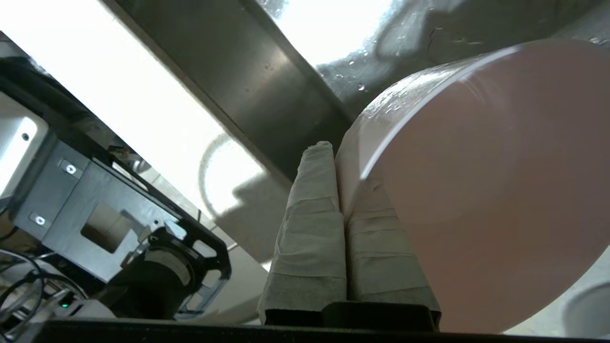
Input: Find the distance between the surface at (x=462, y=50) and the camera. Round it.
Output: around 39 centimeters
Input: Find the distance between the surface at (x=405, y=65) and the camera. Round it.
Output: around 41 centimeters
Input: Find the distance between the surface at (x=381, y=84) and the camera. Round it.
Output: around 42 centimeters
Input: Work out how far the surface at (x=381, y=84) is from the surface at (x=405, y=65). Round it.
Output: around 4 centimeters
